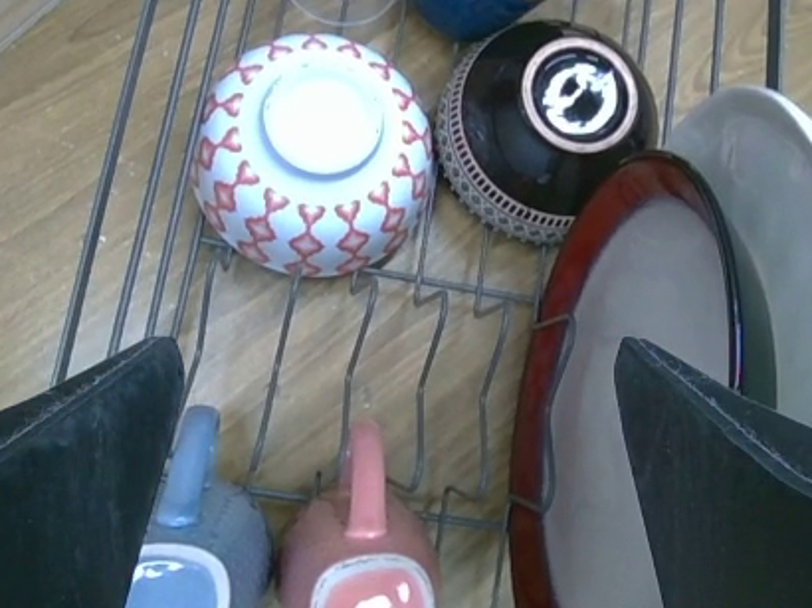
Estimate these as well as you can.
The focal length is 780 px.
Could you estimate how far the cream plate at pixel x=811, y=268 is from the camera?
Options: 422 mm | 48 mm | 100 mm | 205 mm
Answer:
205 mm
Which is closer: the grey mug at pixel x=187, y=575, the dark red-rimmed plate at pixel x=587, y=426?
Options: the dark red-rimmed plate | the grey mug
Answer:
the grey mug
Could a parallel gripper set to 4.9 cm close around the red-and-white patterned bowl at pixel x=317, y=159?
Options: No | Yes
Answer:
No
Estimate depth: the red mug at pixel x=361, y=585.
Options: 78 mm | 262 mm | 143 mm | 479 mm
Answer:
262 mm
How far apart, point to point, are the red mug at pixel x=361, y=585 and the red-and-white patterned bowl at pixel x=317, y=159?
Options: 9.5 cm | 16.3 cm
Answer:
16.3 cm
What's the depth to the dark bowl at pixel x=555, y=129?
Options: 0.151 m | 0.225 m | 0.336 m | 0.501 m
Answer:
0.336 m
